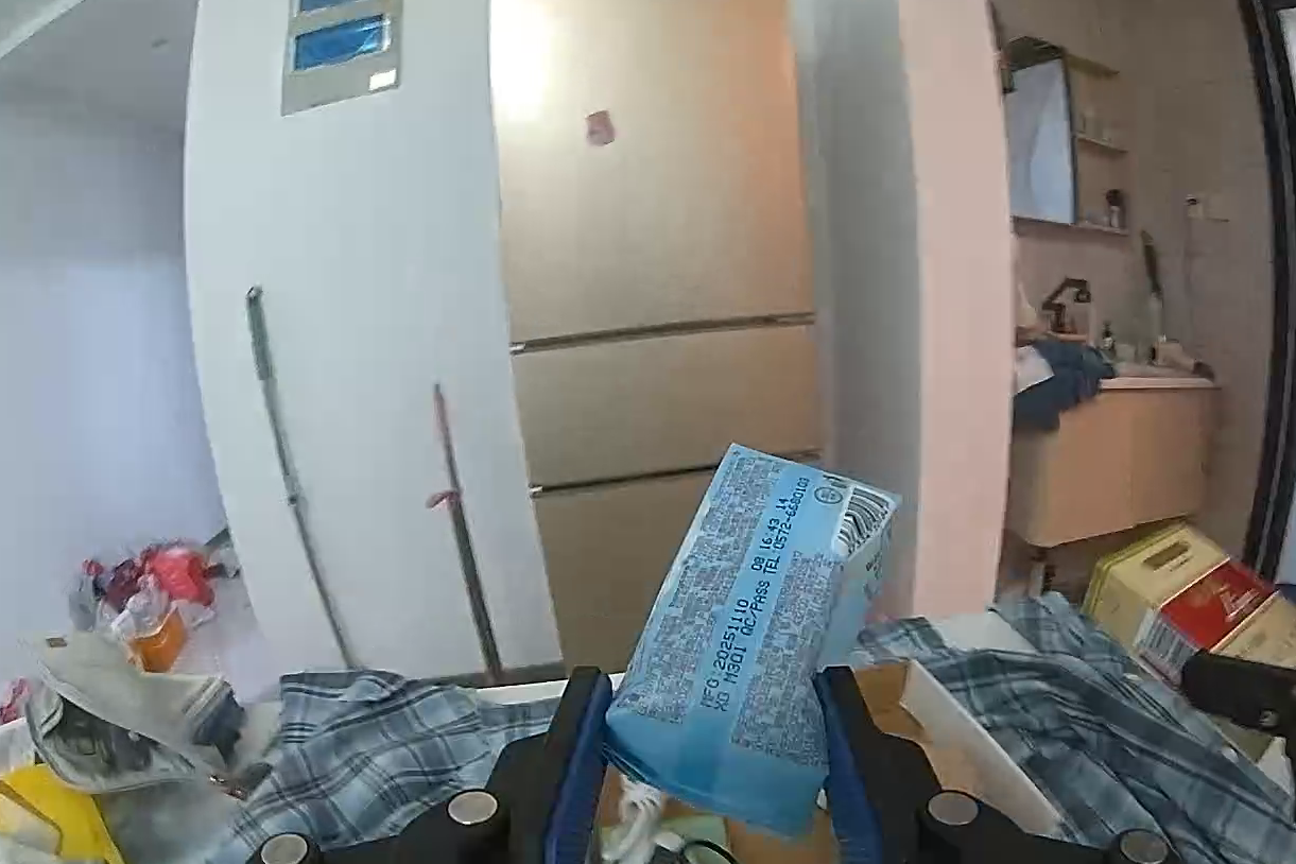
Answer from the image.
How far away from the viewer does the soft pale-blue tissue pack sit, in millimetres? Roughly is fine. Say it as you would aloud.
Answer:
One hundred twenty-two millimetres
Does the soft pale-blue tissue pack stretch wider than 20 millimetres?
Answer:
Yes
